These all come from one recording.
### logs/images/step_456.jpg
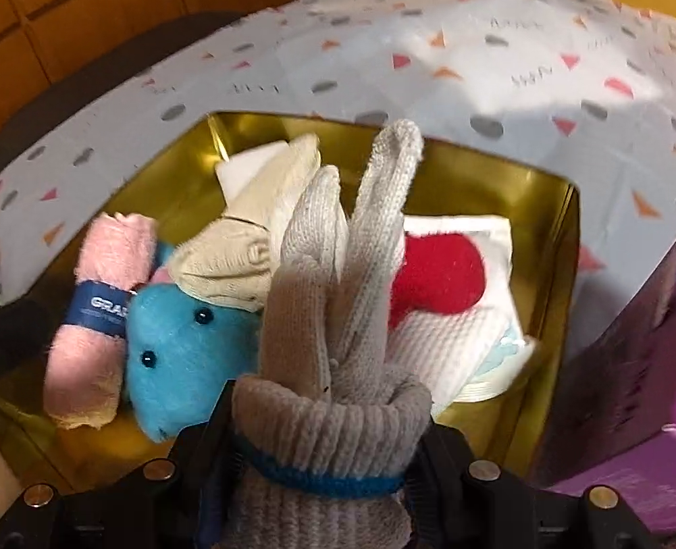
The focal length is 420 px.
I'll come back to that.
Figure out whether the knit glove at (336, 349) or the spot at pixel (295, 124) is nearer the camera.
The knit glove at (336, 349)
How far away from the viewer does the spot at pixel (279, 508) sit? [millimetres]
Around 80 mm
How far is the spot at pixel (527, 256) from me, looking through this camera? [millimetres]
Around 241 mm
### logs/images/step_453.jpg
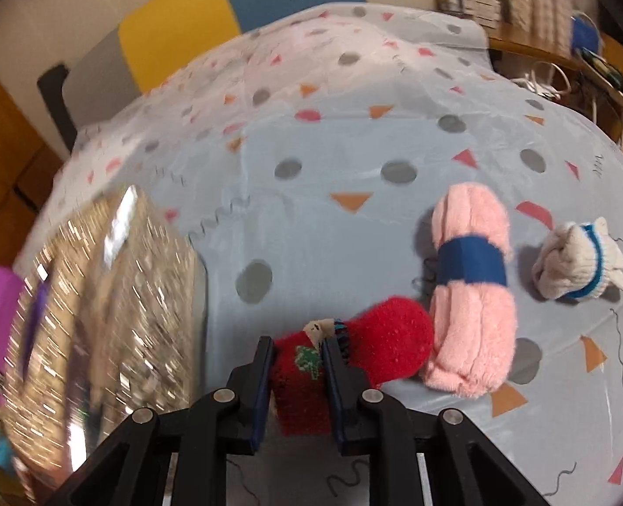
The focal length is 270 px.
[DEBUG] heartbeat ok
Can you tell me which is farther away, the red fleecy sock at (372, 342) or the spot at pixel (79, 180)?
The spot at pixel (79, 180)
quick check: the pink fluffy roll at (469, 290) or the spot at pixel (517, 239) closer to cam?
The pink fluffy roll at (469, 290)
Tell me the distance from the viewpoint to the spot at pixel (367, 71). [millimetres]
Around 276 mm
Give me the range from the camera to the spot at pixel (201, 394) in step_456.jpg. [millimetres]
Around 160 mm
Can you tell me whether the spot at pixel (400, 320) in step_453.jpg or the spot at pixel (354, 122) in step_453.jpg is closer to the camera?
The spot at pixel (400, 320) in step_453.jpg
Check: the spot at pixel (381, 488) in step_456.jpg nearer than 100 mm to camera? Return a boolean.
True
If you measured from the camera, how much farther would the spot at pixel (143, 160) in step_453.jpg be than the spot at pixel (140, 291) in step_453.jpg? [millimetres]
Around 254 mm
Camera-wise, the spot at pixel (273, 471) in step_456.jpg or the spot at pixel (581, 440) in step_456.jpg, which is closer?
The spot at pixel (273, 471) in step_456.jpg
